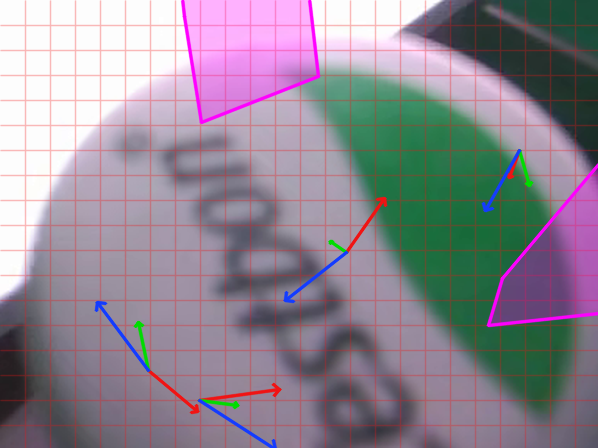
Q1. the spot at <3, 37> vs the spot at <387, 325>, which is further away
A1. The spot at <3, 37>

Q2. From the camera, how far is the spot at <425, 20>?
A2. 37.5 cm

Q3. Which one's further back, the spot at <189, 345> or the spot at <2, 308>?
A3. The spot at <2, 308>

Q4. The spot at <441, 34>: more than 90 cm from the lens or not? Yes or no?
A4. No

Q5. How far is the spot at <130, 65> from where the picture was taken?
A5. 35.2 cm

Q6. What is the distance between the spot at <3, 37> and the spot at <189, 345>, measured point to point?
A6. 36.8 cm

